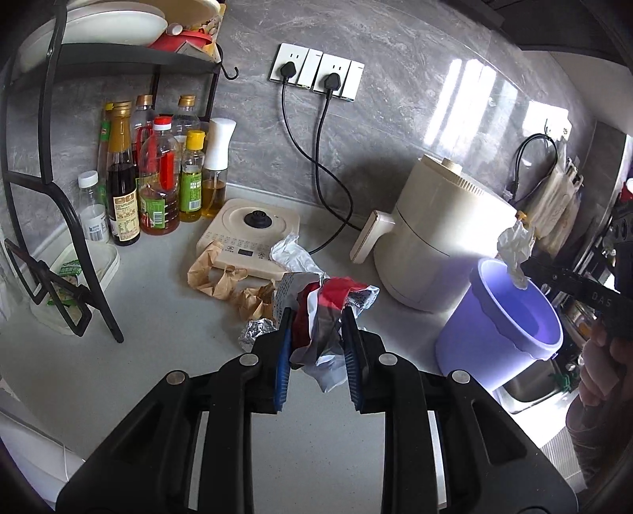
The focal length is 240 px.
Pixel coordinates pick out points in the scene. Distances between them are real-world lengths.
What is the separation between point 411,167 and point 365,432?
522mm

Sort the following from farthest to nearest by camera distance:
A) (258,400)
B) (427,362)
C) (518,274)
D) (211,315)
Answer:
(427,362), (211,315), (518,274), (258,400)

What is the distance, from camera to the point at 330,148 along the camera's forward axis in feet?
1.598

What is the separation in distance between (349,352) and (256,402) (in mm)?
41

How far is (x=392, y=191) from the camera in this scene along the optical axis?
1.786ft

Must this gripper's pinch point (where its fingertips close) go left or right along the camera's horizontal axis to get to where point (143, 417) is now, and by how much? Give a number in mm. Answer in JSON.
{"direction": "left", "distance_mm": 49}

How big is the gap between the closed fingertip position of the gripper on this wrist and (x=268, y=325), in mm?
172

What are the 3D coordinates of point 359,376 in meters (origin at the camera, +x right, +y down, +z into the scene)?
(0.014, 0.040, 0.071)

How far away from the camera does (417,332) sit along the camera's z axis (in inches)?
15.24

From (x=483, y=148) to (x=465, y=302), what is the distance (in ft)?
1.365

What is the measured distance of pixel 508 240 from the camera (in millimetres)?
176

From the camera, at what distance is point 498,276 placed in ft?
1.105

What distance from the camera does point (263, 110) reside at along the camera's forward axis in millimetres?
435

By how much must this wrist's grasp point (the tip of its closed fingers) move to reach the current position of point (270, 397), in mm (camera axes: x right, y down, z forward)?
(-13, 8, -68)

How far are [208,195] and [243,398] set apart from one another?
0.482 m

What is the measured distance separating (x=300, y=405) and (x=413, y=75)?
61.0 cm

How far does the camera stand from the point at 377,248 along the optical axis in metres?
0.499

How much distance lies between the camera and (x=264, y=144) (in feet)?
1.577

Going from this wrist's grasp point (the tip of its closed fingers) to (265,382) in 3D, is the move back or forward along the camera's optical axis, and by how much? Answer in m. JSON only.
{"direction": "back", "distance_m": 0.062}

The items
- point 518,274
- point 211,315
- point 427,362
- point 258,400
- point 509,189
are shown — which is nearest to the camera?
point 258,400

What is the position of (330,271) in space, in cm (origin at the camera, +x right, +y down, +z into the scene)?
(2.6, 3.4, 45.8)

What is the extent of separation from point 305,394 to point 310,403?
0.041 ft

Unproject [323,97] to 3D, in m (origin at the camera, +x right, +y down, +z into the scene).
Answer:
(0.014, -0.315, 0.422)

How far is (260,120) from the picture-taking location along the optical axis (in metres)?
0.448

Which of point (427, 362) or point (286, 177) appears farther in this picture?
point (286, 177)

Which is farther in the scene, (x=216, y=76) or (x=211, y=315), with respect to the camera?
(x=216, y=76)

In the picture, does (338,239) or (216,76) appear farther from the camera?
(338,239)
